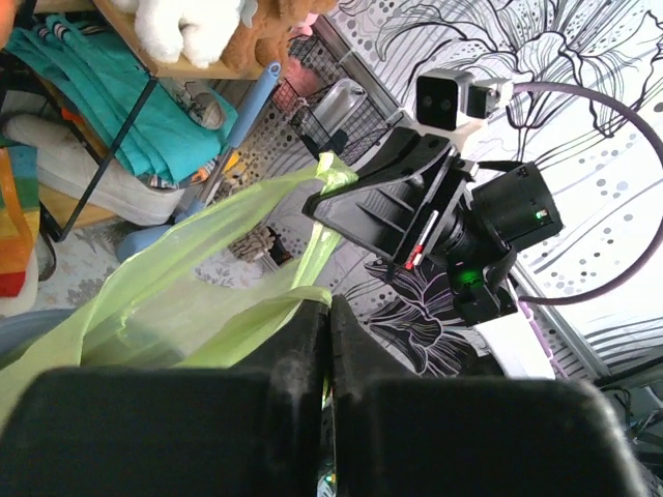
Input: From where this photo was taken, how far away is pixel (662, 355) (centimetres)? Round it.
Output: That's 75 cm.
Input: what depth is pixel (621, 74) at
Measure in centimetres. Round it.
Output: Close to 66 cm.
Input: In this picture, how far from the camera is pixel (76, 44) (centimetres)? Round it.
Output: Depth: 55 cm.
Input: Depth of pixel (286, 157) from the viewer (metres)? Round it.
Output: It's about 1.01 m away.
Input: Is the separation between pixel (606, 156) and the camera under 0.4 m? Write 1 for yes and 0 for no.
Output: 0
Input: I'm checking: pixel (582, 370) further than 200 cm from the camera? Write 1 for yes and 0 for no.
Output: 0
